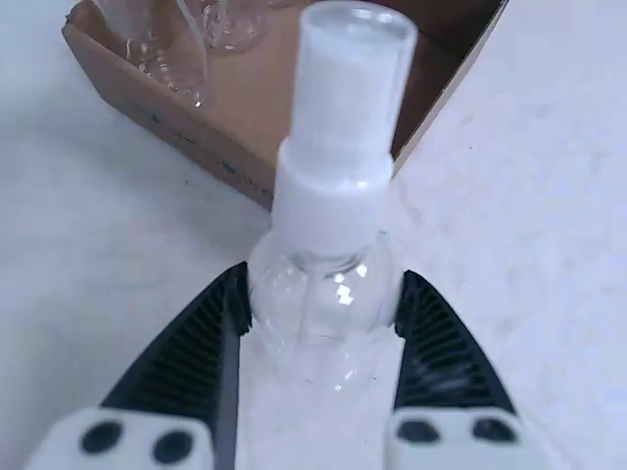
If you stretched a string from the spot at (561, 175) straight to the spot at (149, 223), how long would it be? Use m. Just the number.
0.230
Is the spot at (561, 175) nearer the camera than the spot at (149, 223) is? True or false?
false
Quick one: the spot at (213, 271) or the spot at (80, 424), which is farther out from the camera?
spot at (213, 271)
the spot at (267, 27) vs the spot at (425, 375), which is further away
spot at (267, 27)
Compute the depth of the spot at (477, 74) in camera coordinates. Use m. Just the number.
0.280
How far is it from the spot at (267, 27) over to the spot at (425, 375)? Use m. Just the number.
0.251
